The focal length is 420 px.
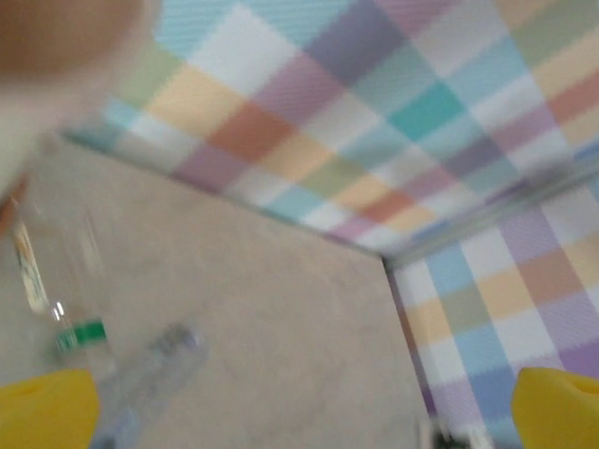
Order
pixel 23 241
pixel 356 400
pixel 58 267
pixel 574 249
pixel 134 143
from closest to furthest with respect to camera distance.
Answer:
pixel 23 241, pixel 58 267, pixel 134 143, pixel 356 400, pixel 574 249

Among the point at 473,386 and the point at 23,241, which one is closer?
the point at 23,241

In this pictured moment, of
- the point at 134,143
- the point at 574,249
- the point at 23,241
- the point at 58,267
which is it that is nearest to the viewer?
the point at 23,241

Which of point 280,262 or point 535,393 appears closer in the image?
point 535,393

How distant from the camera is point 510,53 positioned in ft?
1.691

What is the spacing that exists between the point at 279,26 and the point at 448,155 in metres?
0.380

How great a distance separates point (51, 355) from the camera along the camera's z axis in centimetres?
36.3

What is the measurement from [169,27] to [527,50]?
426mm

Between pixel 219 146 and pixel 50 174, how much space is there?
0.202 m

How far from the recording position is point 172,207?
55.6 cm

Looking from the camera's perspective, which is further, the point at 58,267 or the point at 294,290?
the point at 294,290

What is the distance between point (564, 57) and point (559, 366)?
53.0cm

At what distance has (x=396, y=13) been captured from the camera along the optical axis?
1.429ft

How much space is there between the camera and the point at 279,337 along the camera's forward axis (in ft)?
1.941

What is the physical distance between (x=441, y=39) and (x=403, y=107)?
4.04 inches

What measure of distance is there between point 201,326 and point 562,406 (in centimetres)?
46.6

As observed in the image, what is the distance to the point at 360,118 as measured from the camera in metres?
0.565

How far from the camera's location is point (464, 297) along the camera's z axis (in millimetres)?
883

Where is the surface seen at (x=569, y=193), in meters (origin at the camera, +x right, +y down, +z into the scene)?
(0.525, -0.059, 0.798)

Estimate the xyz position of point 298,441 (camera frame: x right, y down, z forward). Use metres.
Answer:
(-0.001, 0.280, 0.527)

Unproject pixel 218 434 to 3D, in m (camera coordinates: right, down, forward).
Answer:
(-0.089, 0.231, 0.448)

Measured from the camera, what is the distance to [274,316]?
23.72 inches

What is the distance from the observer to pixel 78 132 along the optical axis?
486 millimetres
